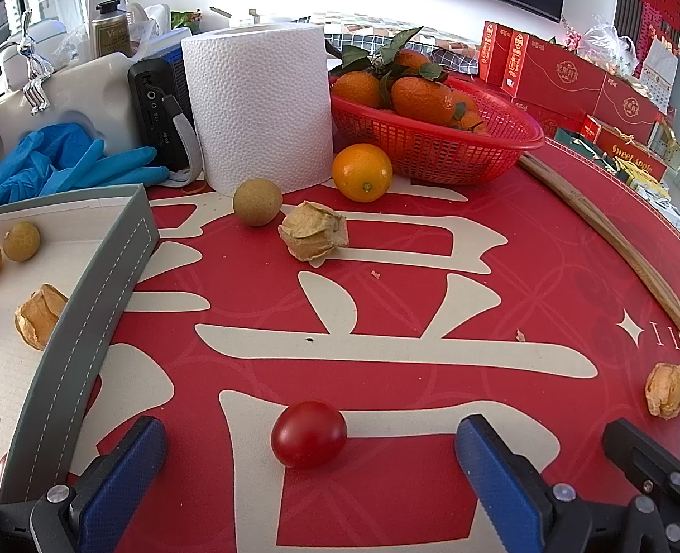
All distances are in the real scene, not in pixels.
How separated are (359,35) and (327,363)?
147.6 cm

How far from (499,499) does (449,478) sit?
3.1 cm

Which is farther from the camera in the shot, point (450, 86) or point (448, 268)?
point (450, 86)

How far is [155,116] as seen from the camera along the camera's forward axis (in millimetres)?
185

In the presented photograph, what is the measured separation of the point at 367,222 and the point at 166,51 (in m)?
0.189

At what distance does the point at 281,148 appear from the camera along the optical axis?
0.586ft

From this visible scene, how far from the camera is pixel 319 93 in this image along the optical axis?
0.563 ft

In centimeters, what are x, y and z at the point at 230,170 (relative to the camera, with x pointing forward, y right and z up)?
(18.4, -6.1, 6.2)

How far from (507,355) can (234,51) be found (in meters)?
0.185

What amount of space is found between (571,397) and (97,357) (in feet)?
0.672

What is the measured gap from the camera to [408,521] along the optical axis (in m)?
0.087

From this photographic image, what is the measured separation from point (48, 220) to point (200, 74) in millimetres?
125

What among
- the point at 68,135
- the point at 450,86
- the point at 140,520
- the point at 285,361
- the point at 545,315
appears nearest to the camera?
the point at 140,520

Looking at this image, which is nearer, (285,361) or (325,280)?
(285,361)

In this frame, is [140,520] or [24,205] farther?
[24,205]

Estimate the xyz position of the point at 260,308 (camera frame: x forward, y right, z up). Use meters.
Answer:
(0.142, -0.034, -0.013)

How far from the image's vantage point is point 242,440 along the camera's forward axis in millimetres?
103

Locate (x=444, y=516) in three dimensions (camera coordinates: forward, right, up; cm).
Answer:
(8.8, 3.6, -7.6)

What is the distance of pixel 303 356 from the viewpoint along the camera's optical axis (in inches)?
5.01

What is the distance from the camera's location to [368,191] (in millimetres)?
183

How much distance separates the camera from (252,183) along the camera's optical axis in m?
0.167

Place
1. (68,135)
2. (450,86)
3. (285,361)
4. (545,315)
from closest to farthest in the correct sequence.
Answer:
(285,361), (545,315), (68,135), (450,86)

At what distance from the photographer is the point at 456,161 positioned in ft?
0.630
